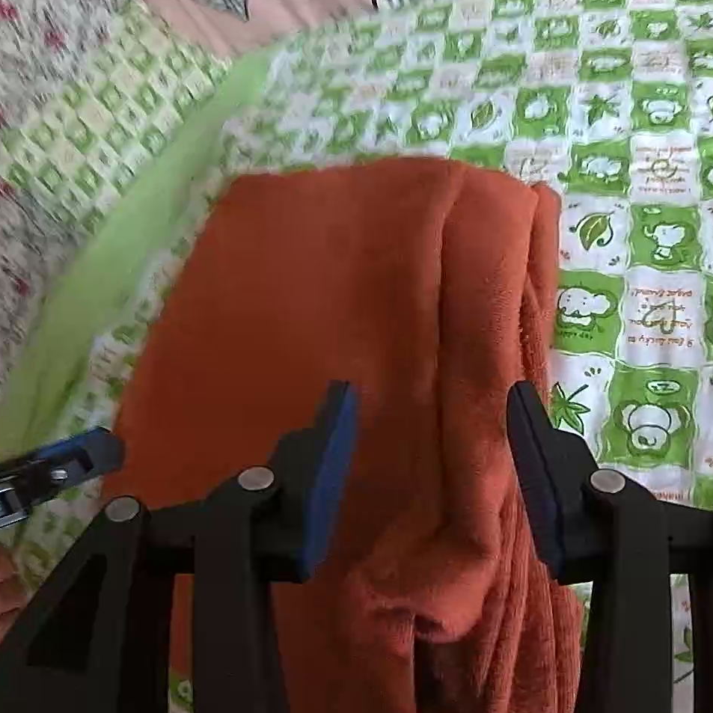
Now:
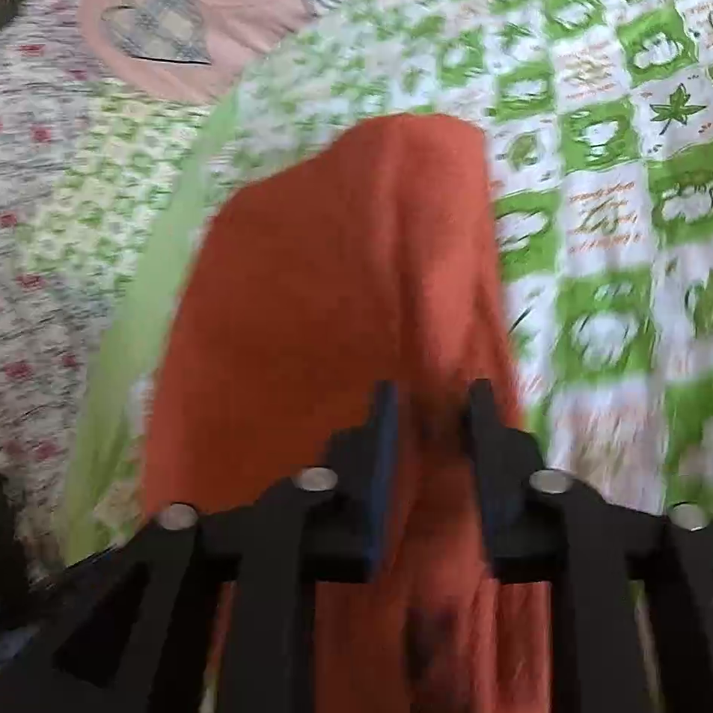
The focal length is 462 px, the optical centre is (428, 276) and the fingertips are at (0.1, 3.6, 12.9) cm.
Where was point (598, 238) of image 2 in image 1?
[655, 334]
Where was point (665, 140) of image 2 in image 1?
out of view
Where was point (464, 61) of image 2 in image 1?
[544, 116]
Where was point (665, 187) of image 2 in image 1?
out of view
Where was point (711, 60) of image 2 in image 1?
out of view
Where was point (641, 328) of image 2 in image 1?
[683, 424]
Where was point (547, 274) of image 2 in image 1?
[606, 356]
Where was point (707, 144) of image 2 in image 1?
out of view
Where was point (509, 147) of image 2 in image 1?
[583, 222]
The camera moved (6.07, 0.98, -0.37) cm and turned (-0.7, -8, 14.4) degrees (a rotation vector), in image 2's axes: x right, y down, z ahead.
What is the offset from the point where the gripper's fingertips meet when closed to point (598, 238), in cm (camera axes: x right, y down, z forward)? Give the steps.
Same point in image 1: (655, 334)
Lens distortion: too large to triangulate
Estimated depth ≈ 17.2 cm
Right of the camera ≈ 6.6 cm
Down from the camera ≈ -1.5 cm
Offset = (right, down, depth) - fingertips = (6.6, -1.5, 17.2) - (0.1, 3.6, 12.9) = (6.5, -5.1, 4.3) cm
If I closed now, would that point be between the fingertips? no
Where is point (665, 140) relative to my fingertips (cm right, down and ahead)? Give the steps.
Same point in image 1: out of view, so can't triangulate
Estimated depth ≈ 17.1 cm
Right of the camera ≈ 10.0 cm
Down from the camera ≈ -5.8 cm
Offset = (right, down, depth) - fingertips = (10.0, -5.8, 17.1) - (0.1, 3.6, 12.9) = (9.9, -9.4, 4.2) cm
If I closed now, would that point be between the fingertips? no
